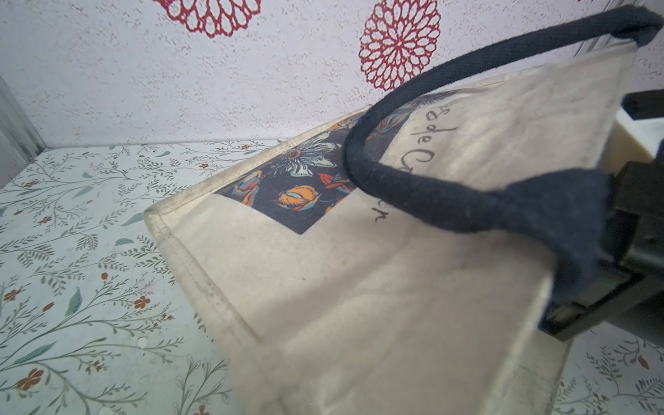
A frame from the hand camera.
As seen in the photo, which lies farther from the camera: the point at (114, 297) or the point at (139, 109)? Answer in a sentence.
The point at (139, 109) is deeper.
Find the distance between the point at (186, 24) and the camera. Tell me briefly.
0.400 m, roughly.
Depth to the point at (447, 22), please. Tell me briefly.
Around 0.498 m.
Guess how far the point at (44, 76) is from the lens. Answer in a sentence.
The depth is 0.390 m.
